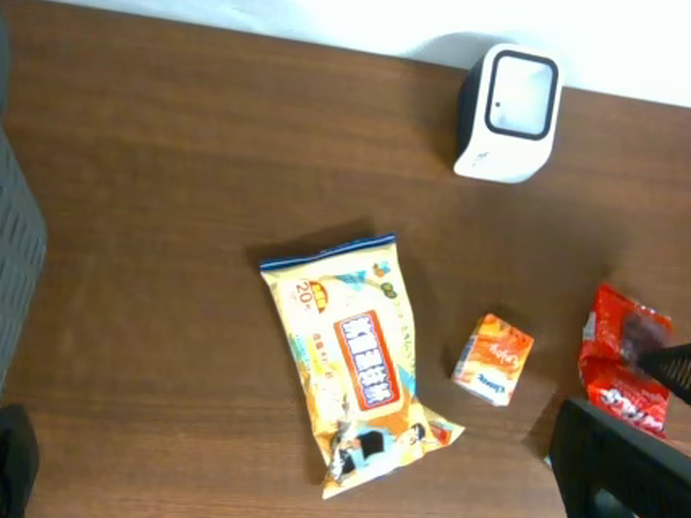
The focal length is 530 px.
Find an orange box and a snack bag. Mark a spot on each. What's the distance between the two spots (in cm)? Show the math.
Orange box: pixel (492, 363), depth ≈ 51.6 cm
Snack bag: pixel (337, 287), depth ≈ 50.0 cm
Offset across the image ≈ 17.2 cm
Depth offset = 51.6 - 50.0 = 1.6 cm
Straight-line distance = sqrt(offset across the image^2 + depth offset^2) = sqrt(17.2^2 + 1.6^2) = 17.3 cm
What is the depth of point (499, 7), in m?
0.541
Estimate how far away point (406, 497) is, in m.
0.493
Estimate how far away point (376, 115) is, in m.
0.593
